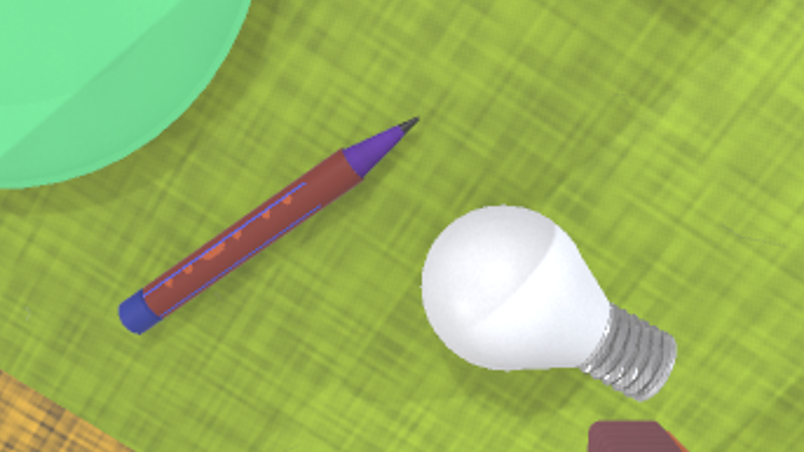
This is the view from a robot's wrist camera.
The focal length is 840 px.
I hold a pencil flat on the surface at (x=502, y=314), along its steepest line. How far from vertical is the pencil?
84 degrees.
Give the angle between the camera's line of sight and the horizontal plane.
74 degrees.
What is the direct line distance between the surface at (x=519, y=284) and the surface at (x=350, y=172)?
5 centimeters.
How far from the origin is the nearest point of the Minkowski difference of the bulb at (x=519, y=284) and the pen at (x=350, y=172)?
2 centimeters.
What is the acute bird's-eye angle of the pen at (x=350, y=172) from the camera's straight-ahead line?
51 degrees.
